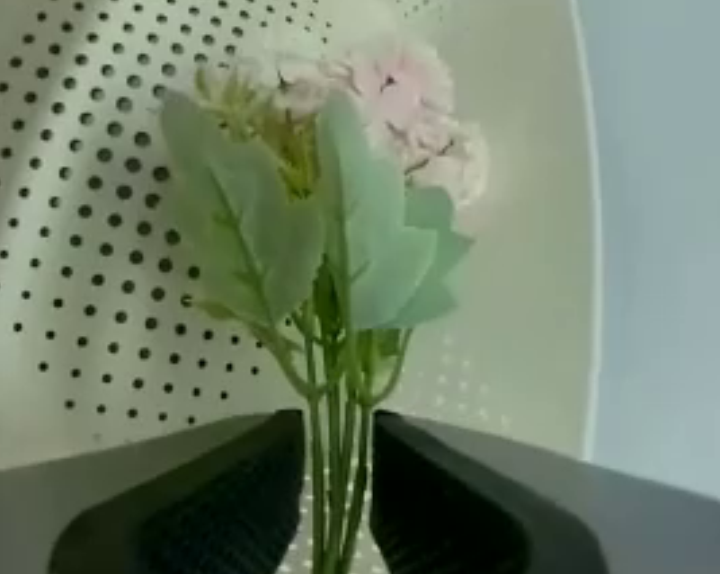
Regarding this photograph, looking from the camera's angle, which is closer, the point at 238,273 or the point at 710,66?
the point at 238,273

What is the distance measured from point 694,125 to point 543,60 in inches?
26.38

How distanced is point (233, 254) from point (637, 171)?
812mm

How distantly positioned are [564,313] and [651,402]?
631 millimetres

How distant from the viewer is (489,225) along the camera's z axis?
7.54 inches

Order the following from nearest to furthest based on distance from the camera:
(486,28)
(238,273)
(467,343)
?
(238,273)
(467,343)
(486,28)

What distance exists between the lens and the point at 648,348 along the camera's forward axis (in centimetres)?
62.6

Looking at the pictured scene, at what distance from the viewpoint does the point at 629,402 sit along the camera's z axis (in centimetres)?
63.7

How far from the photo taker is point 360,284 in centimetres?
11.5

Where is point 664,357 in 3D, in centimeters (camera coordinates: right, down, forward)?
(50.1, 13.4, 60.5)

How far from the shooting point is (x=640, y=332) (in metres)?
0.640

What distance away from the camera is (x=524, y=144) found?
7.26 inches

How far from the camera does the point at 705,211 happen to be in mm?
571

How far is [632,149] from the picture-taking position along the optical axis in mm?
675

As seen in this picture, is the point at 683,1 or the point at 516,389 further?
the point at 683,1

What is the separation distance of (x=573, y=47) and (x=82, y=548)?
0.249 meters

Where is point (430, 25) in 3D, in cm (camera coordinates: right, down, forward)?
(5.2, -18.2, 24.8)
